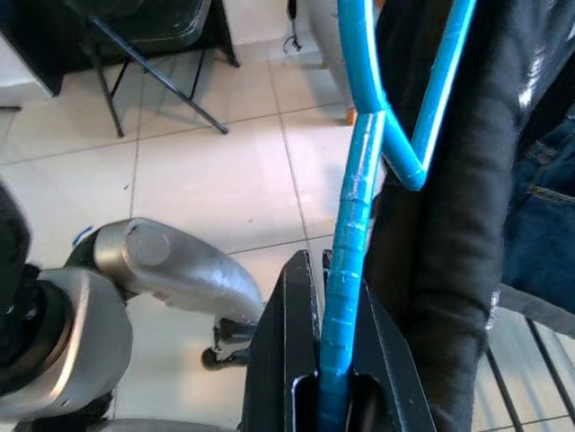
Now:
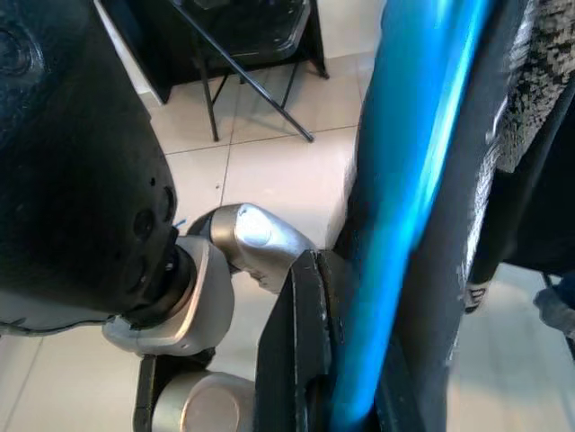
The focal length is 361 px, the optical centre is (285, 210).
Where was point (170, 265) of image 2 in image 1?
[32, 312]
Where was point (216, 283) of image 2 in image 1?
[103, 317]
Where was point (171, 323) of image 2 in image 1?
[43, 380]
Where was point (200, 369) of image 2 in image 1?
[95, 420]
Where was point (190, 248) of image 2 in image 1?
[65, 283]
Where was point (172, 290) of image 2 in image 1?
[39, 340]
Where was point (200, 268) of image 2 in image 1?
[79, 305]
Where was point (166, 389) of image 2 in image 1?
out of view
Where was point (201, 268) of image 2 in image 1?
[81, 305]
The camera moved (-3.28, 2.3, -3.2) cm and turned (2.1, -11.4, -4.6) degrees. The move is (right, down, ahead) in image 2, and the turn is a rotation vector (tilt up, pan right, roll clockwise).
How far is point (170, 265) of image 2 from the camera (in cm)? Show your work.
Same point in image 1: (32, 312)
Lens distortion: small
Corrected for the turn = (32, 312) rotated by (-2.1, 11.4, 4.6) degrees = (119, 299)
Parallax in x = 119 - 170 = -51 px
Pixels from centre = 119 - 285 = -166 px
Depth = (focal length × move right - pixels from centre × move ahead) / parallax = (361 × (-3.28) - (-166) × (-3.2)) / (-51) = (-1184.08 - 531.2) / (-51) = -1715.28 / (-51) = 33.6 cm
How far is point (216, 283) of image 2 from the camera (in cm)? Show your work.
Same point in image 1: (103, 317)
Lens distortion: small
Corrected for the turn = (103, 317) rotated by (-2.1, 11.4, 4.6) degrees = (177, 311)
Parallax in x = 177 - 216 = -39 px
Pixels from centre = 177 - 285 = -108 px
Depth = (focal length × move right - pixels from centre × move ahead) / parallax = (361 × (-3.28) - (-108) × (-3.2)) / (-39) = (-1184.08 - 345.6) / (-39) = -1529.68 / (-39) = 39.2 cm
